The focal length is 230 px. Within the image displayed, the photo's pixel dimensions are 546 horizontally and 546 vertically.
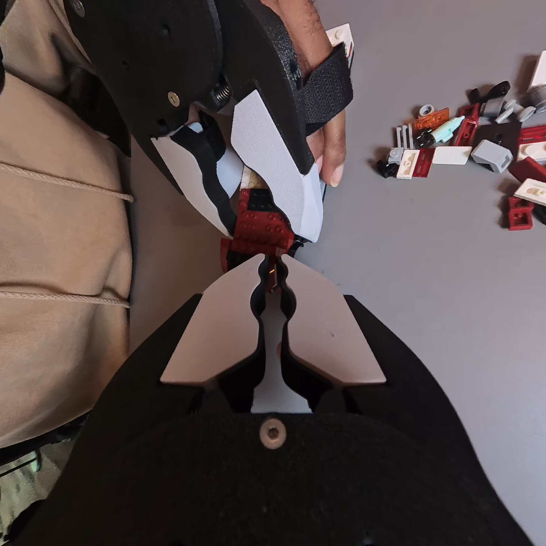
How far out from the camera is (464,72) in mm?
129

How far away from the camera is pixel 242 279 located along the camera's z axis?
105 mm

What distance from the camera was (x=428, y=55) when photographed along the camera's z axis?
0.453 feet

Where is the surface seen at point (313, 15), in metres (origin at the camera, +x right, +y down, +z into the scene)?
(0.017, -0.108, 0.096)

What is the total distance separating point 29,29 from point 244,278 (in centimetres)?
36.4

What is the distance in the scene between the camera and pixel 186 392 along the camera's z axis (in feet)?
0.201

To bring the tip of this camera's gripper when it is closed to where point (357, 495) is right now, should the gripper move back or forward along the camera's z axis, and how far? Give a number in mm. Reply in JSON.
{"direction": "back", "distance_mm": 103}

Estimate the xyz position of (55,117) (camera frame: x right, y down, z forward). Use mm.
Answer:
(-224, -161, 236)

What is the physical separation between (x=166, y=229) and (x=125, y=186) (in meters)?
0.119

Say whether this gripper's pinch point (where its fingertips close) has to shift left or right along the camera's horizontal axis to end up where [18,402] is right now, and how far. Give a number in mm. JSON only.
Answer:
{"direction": "left", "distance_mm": 242}

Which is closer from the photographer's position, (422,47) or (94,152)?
(422,47)

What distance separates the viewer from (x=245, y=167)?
184 mm

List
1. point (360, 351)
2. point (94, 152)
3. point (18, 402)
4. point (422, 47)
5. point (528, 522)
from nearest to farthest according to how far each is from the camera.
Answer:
point (360, 351) → point (528, 522) → point (422, 47) → point (18, 402) → point (94, 152)

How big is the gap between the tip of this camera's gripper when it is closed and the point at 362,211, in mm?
70

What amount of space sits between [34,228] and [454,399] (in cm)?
35.8

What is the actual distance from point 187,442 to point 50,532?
24 millimetres

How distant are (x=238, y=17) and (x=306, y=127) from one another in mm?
46

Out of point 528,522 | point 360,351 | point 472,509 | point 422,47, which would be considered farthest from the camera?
point 422,47

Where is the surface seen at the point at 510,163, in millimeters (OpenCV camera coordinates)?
(122, -56, 117)

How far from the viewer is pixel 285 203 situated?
128 mm

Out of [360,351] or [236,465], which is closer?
[236,465]

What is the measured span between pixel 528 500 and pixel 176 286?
0.284 metres

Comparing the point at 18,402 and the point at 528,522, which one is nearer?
the point at 528,522

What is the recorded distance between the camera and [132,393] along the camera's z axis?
61 mm

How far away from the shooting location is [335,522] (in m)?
0.038

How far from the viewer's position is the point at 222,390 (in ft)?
0.215

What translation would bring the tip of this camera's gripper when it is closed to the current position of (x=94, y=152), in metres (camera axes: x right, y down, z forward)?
(-0.202, -0.128, 0.115)
